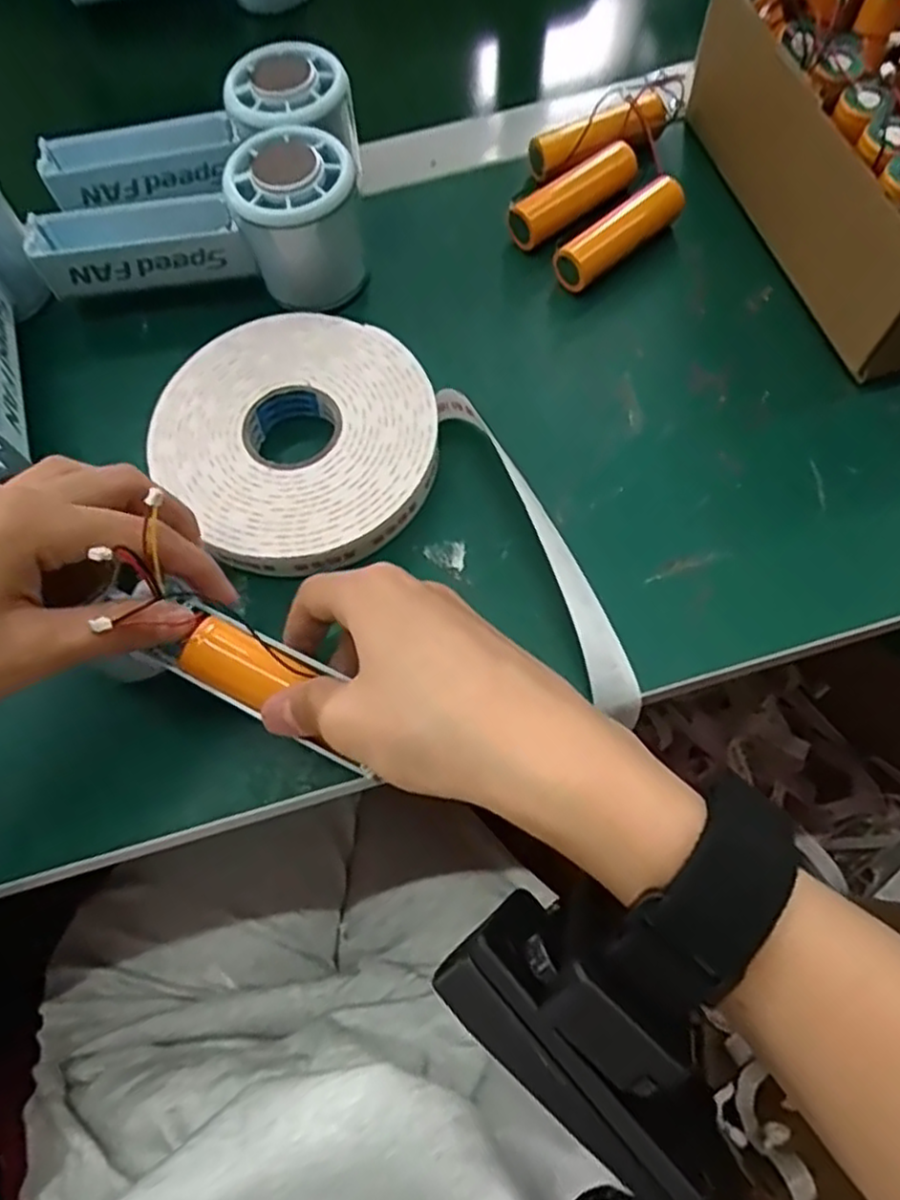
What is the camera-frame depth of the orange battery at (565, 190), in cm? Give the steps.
Edge pixels: (510, 233), (637, 157)
Real size across the view ≈ 7.5 cm
Apparent size = √((637 − 510)² + (233 − 157)²) = 148 px
Focal length ≈ 720 px
Depth = focal length × real size ÷ apparent size = 720 × 7.5 ÷ 148 = 36.5 cm
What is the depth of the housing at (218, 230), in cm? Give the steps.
Edge pixels: (27, 222), (362, 224)
Real size across the view ≈ 15.7 cm
Apparent size = √((362 − 27)² + (224 − 222)²) = 335 px
Depth = focal length × real size ÷ apparent size = 720 × 15.7 ÷ 335 = 33.7 cm
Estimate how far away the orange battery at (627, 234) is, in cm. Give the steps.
Edge pixels: (556, 280), (681, 187)
Real size across the view ≈ 7.8 cm
Apparent size = √((681 − 556)² + (280 − 187)²) = 156 px
Depth = focal length × real size ÷ apparent size = 720 × 7.8 ÷ 156 = 36.0 cm
